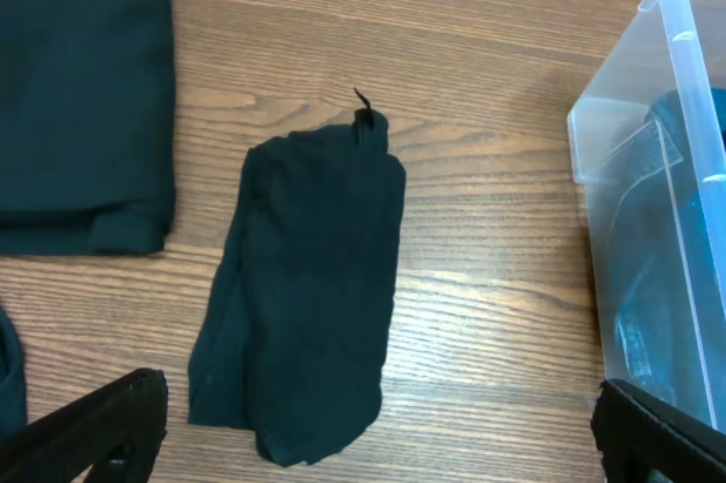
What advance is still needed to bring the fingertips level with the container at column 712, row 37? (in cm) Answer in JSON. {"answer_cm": 24.5}
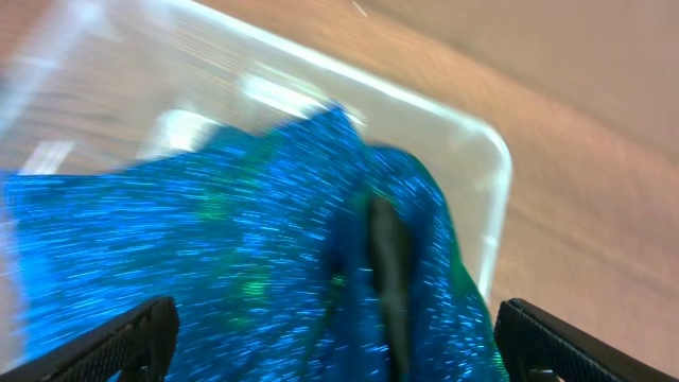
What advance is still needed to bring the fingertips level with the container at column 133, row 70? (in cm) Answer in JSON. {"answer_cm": 26.9}
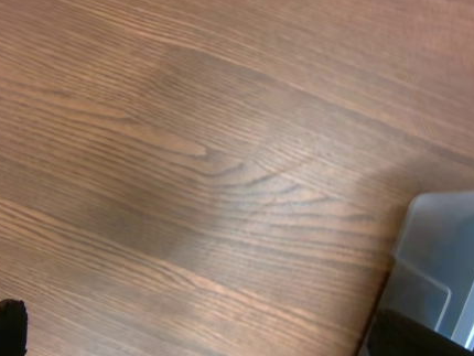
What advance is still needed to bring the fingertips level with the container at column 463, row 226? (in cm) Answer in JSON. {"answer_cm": 17.3}
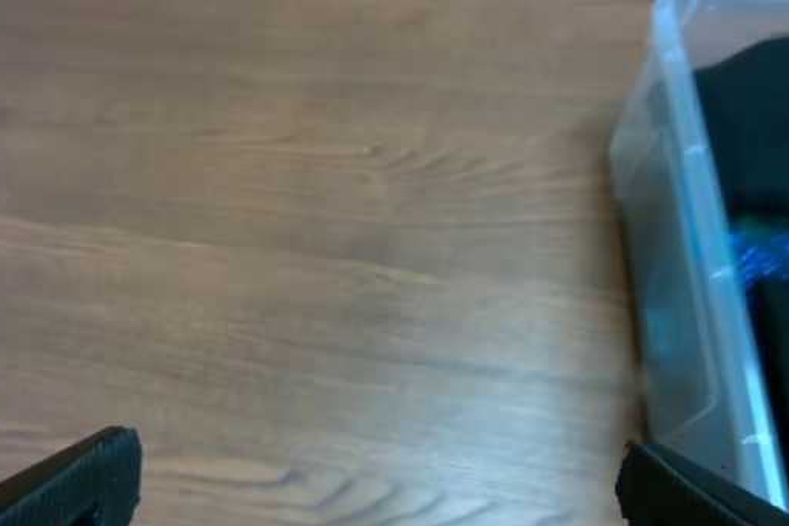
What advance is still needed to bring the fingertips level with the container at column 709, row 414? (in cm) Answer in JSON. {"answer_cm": 12.8}
